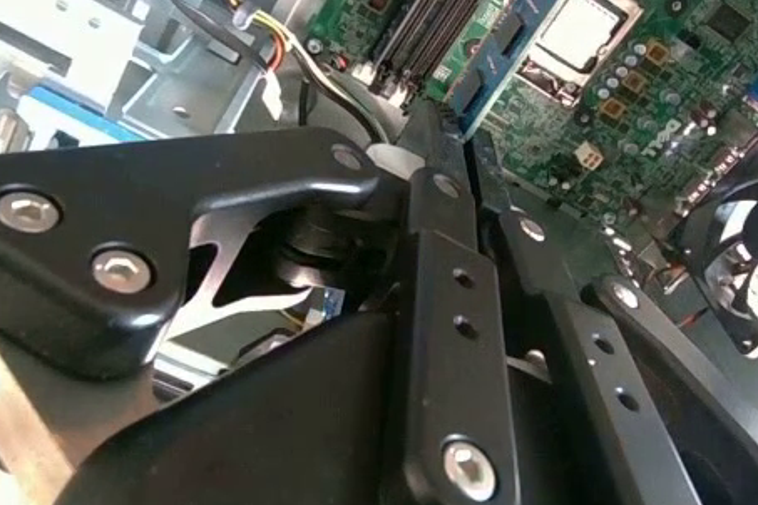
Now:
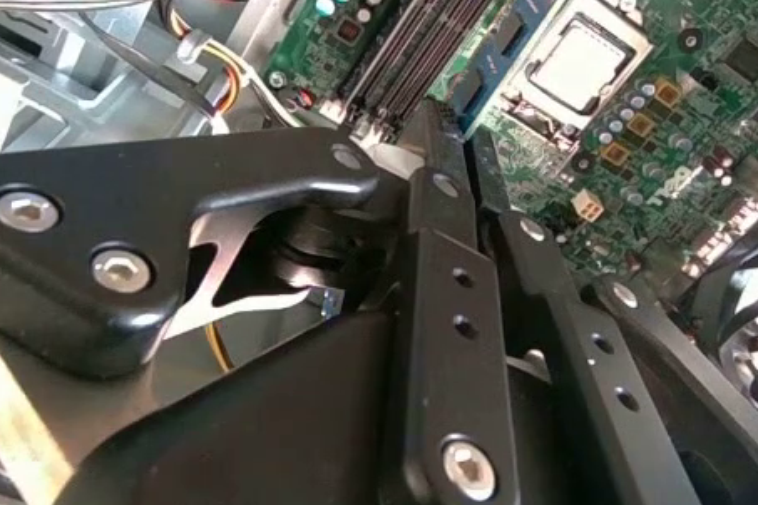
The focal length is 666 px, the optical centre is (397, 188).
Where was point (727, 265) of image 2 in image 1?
[711, 200]
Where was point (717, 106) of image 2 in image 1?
[701, 64]
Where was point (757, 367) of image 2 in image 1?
[737, 286]
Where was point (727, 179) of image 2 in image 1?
[712, 129]
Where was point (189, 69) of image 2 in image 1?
[243, 34]
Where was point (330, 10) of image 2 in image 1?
out of view
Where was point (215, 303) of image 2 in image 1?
on the gripper
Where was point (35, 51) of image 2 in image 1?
hidden
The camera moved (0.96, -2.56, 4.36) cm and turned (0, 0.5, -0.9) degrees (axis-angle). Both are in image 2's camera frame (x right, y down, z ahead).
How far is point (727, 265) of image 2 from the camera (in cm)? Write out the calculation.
Match in image 1: (711, 200)
Lens distortion: small
Corrected for the turn = (711, 200) rotated by (0, -0.5, 0.9) degrees = (704, 205)
Disparity in y = 205 − 265 = -60 px
Pixels from centre = 205 − 188 = 17 px
Depth = (focal length × move down − pixels from centre × move ahead) / disparity = (666 × (-2.56) − 17 × 4.36) / (-60) = (-1704.96 − 74.12) / (-60) = -1779.08 / (-60) = 29.7 cm
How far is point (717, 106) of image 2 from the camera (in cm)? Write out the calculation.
Match in image 1: (701, 64)
Lens distortion: small
Corrected for the turn = (701, 64) rotated by (0, -0.5, 0.9) degrees = (696, 69)
Disparity in y = 69 − 106 = -37 px
Pixels from centre = 69 − 188 = -119 px
Depth = (focal length × move down − pixels from centre × move ahead) / disparity = (666 × (-2.56) − (-119) × 4.36) / (-37) = (-1704.96 − (-518.84)) / (-37) = -1186.12 / (-37) = 32.1 cm
